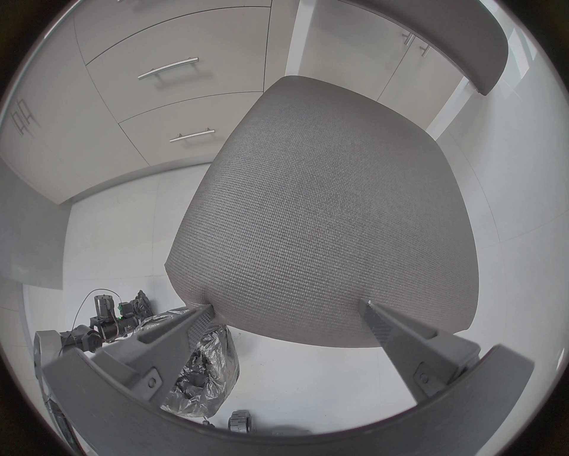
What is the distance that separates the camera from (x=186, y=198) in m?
0.543

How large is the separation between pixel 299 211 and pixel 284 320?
69 mm

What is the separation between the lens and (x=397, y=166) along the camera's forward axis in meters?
0.141

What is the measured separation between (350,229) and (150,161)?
70.1 centimetres

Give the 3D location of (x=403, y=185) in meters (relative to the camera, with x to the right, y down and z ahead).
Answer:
(0.124, -0.043, 0.131)

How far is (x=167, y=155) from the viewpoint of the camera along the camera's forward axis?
447mm

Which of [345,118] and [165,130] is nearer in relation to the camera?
[345,118]

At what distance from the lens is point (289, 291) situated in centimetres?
8.4

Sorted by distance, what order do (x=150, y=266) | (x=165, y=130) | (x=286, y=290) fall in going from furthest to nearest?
1. (x=150, y=266)
2. (x=165, y=130)
3. (x=286, y=290)

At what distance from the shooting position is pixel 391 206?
0.116 m

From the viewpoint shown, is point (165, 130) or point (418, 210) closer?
point (418, 210)

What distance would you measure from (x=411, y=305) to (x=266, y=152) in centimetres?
16.7

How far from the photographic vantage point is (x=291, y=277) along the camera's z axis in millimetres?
86

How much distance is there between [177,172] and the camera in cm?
56.8

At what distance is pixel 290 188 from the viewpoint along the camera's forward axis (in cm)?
10.7

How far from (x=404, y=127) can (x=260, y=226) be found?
299 millimetres

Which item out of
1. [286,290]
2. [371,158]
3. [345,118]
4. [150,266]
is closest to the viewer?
[286,290]

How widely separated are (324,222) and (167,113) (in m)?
0.520

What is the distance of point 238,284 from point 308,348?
1.822 ft

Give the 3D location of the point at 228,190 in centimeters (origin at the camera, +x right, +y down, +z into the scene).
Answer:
(-3.9, -2.6, 10.1)

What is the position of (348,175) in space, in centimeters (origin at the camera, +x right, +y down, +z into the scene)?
(5.4, -4.4, 12.0)

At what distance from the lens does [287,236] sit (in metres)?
0.094
